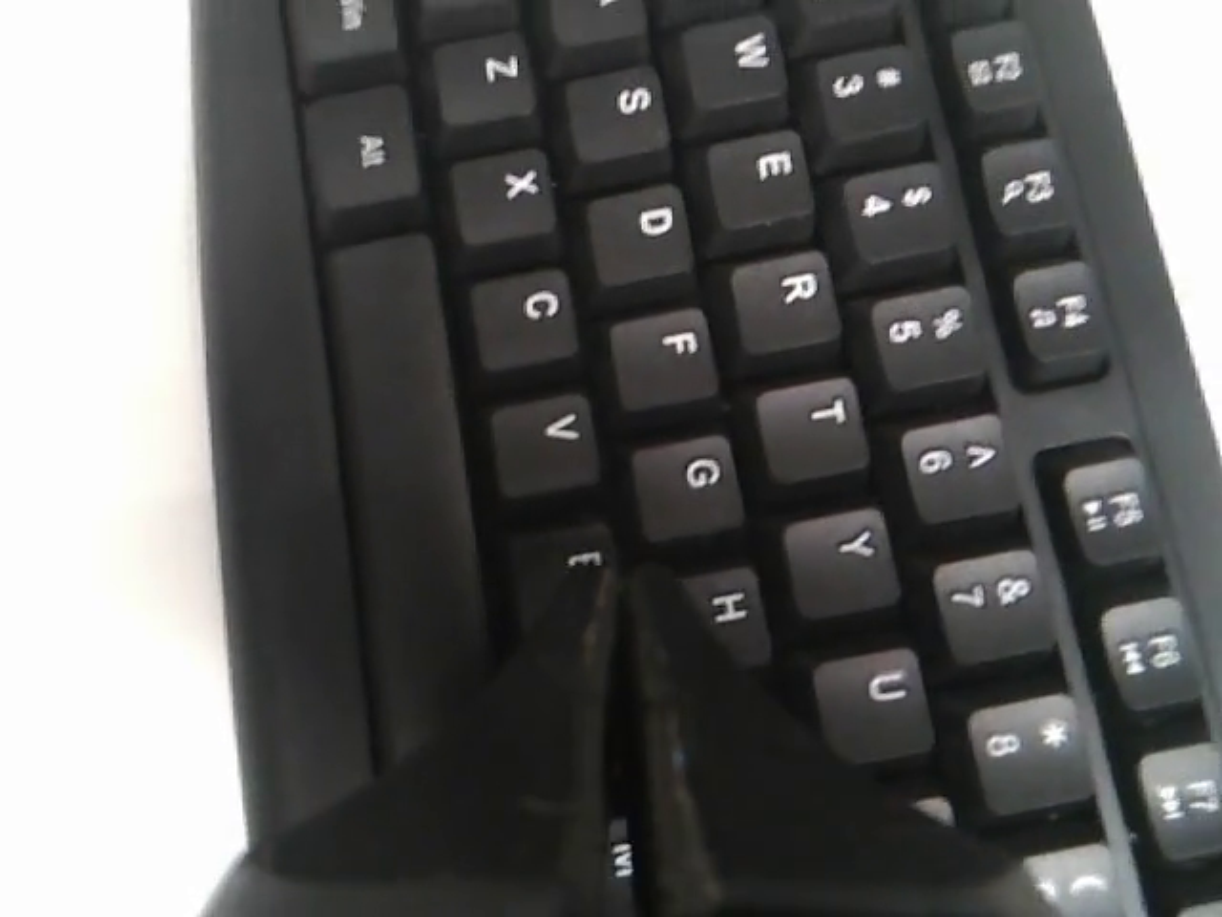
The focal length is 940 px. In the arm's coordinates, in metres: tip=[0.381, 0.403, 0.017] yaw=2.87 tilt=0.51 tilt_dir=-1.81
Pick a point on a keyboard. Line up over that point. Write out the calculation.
Keyboard: at (770, 297)
Spot straight below the gripper: (620, 678)
Gap right in the picture ≈ 0.021 m
Gap up in the picture ≈ 0.054 m
Picture right, in the arm's axes = (cos(yaw), sin(yaw)) = (cos(2.87), sin(2.87)) = (-0.963, 0.268)
Picture up, in the arm's axes = (-sin(yaw), cos(yaw)) = (-0.268, -0.963)
Move = gap right * picture right + gap up * picture up = 0.021 * (-0.963, 0.268) + 0.054 * (-0.268, -0.963) = (-0.035, -0.046) m
New position = tip + move = (0.381, 0.403) + (-0.035, -0.046) = (0.346, 0.357) m
Length of the move = sqrt((-0.035)^2 + (-0.046)^2) = 0.058 m
Lined up before the move (within 0.02 m)? 0.058 >= 0.02, so no
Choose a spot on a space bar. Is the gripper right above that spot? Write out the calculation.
Space bar: at (405, 469)
Spot straight below the gripper: (620, 678)
Gap right in the picture ≈ -0.031 m
Gap up in the picture ≈ 0.028 m
Picture right, in the arm's axes = (cos(yaw), sin(yaw)) = (cos(2.87), sin(2.87)) = (-0.963, 0.268)
Picture up, in the arm's axes = (-sin(yaw), cos(yaw)) = (-0.268, -0.963)
Move = gap right * picture right + gap up * picture up = -0.031 * (-0.963, 0.268) + 0.028 * (-0.268, -0.963) = (0.022, -0.035) m
New position = tip + move = (0.381, 0.403) + (0.022, -0.035) = (0.403, 0.368) m
Length of the move = sqrt(0.022^2 + (-0.035)^2) = 0.041 m
Lined up (within 0.02 m)? 0.041 >= 0.02, so no
